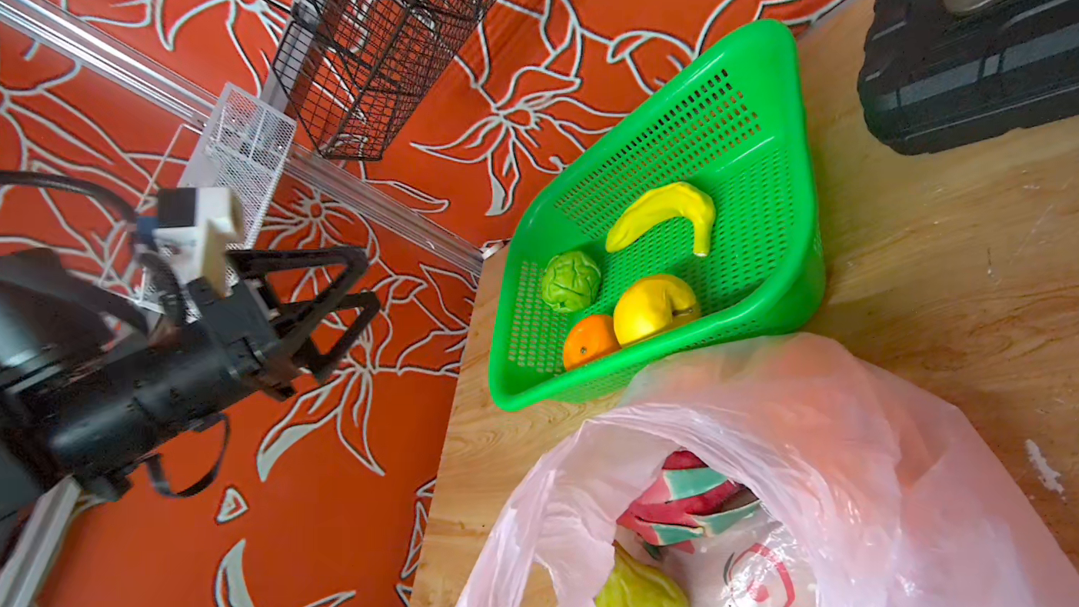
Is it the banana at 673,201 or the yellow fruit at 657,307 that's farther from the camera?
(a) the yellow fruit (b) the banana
b
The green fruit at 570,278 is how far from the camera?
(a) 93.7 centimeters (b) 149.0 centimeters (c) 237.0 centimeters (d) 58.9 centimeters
d
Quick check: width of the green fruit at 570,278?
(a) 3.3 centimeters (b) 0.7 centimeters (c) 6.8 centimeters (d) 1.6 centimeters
c
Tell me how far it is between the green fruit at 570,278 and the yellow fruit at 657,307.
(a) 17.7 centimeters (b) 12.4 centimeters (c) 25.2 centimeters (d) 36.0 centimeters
a
